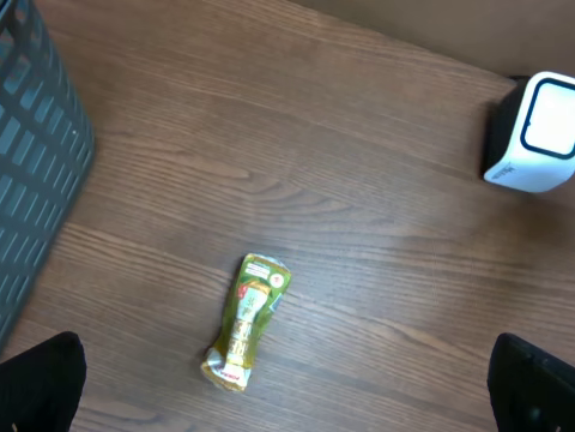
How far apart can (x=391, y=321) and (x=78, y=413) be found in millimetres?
352

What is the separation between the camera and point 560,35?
474 millimetres

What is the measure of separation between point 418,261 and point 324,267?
0.118m

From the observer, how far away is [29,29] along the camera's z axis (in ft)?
0.823

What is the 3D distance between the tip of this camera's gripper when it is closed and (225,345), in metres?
0.305

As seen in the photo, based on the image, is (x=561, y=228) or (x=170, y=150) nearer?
(x=170, y=150)

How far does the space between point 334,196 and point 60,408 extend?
417mm

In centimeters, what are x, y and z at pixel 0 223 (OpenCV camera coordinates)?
(-21.7, 0.6, 28.7)

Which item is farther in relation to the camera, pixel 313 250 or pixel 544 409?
pixel 313 250

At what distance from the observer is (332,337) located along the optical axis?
1.453 feet

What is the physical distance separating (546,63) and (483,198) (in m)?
0.201

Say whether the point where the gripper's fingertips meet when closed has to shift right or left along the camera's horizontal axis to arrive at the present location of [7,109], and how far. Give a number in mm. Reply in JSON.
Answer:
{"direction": "left", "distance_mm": 182}

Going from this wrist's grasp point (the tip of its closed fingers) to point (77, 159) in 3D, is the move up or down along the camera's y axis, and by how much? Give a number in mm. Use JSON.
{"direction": "up", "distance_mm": 90}

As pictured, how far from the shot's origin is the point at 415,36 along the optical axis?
1.763ft

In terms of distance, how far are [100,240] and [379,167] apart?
1.131ft

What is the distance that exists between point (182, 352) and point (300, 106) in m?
0.326

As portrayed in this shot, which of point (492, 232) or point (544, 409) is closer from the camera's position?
point (544, 409)

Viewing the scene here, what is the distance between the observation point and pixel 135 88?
18.76 inches

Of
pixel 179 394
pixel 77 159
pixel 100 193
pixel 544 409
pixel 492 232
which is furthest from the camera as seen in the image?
pixel 492 232

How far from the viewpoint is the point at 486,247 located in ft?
1.617

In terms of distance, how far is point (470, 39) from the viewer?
515 mm

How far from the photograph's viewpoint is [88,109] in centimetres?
46.2

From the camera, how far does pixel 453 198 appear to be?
50.1 cm

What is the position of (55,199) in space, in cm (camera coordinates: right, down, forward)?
(-22.0, -1.5, 36.3)

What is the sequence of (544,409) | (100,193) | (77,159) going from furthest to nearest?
1. (100,193)
2. (77,159)
3. (544,409)

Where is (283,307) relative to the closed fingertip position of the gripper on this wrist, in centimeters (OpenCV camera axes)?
(-0.2, 7.0, 34.7)

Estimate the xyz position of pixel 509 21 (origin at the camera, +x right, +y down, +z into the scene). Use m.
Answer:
(0.272, -0.238, 0.476)
